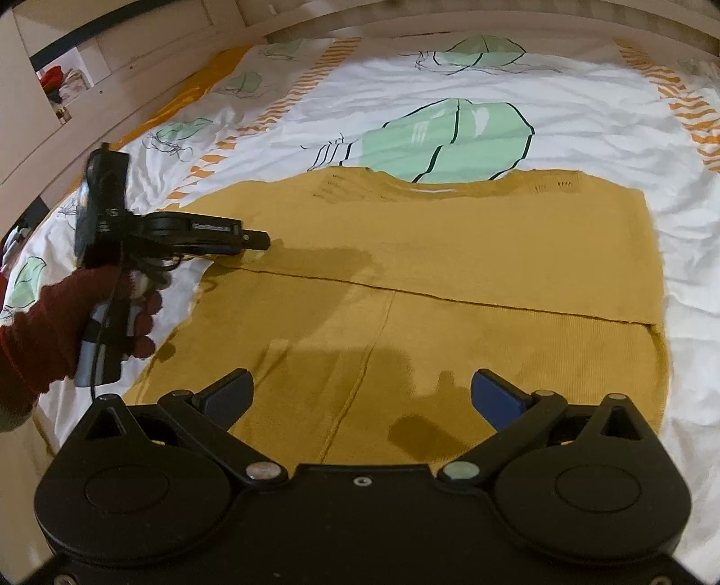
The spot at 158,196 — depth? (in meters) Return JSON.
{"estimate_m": 0.548}
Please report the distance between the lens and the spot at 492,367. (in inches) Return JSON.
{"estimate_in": 7.0}
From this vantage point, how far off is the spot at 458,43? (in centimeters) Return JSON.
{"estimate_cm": 66.7}
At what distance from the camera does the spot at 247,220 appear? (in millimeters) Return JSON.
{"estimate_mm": 356}
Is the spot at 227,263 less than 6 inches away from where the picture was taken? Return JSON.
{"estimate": false}
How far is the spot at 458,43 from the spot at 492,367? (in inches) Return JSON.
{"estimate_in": 34.0}
